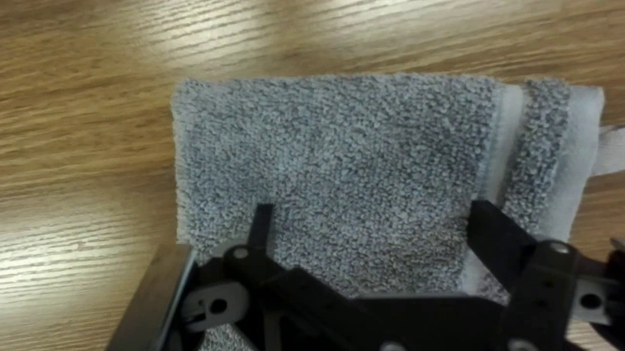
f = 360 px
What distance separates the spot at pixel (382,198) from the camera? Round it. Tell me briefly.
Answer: Somewhere near 17 centimetres.
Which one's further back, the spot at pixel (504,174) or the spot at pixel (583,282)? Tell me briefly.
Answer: My answer is the spot at pixel (504,174).
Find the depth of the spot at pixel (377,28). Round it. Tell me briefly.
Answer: It's roughly 17 centimetres from the lens.
